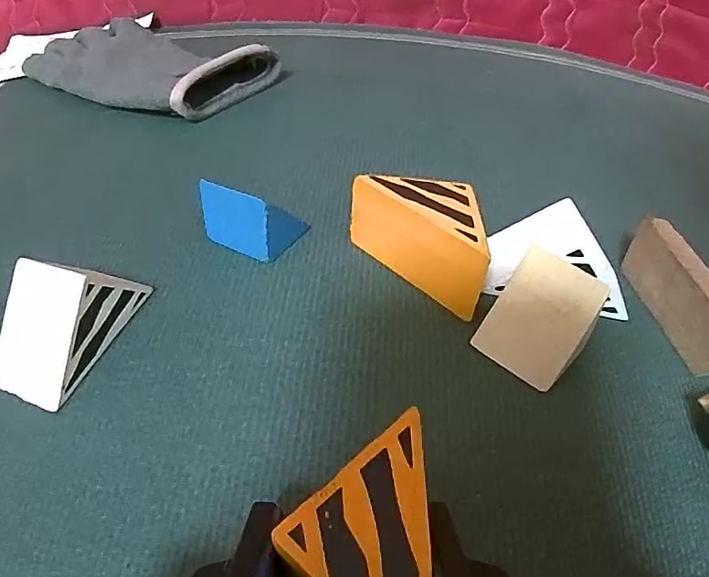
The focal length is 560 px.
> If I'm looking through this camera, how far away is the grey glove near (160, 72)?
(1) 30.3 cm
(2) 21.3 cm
(1) 30.3 cm
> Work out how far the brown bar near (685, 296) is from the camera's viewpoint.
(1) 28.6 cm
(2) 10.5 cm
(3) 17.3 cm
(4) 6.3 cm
(3) 17.3 cm
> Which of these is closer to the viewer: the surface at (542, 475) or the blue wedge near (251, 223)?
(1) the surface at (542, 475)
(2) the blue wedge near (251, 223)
(1) the surface at (542, 475)
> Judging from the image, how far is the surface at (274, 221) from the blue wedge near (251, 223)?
0.8 cm
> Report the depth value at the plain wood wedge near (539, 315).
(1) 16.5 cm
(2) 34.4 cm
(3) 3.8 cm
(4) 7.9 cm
(1) 16.5 cm
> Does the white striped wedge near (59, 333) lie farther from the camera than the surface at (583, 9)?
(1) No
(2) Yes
(1) No
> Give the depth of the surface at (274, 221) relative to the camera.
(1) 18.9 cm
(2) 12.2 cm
(1) 18.9 cm
